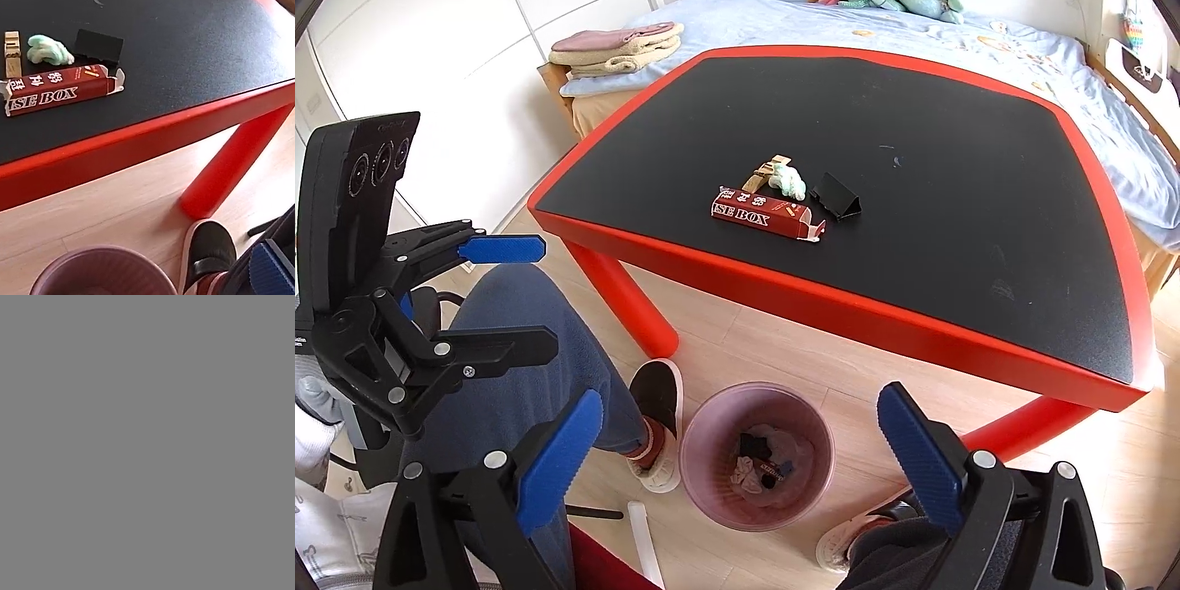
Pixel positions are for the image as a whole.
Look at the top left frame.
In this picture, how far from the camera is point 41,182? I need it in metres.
Close to 0.226 m.

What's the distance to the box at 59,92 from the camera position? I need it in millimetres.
Estimated at 235 mm.

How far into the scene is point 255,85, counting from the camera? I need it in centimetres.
Somewhere near 32.5 cm.

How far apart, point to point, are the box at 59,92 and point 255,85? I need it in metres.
0.192 m or so.

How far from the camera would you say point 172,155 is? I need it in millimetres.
857 mm, roughly.

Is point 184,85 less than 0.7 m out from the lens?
Yes.

